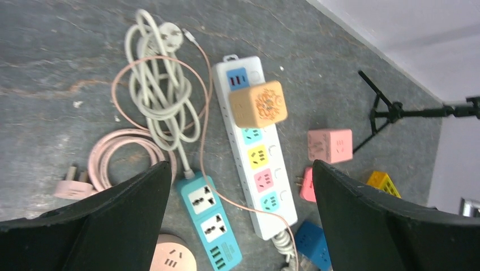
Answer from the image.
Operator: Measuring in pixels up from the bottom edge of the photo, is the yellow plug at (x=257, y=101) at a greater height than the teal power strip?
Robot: yes
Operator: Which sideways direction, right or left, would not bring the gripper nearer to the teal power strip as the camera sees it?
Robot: right
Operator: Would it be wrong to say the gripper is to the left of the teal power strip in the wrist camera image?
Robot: yes
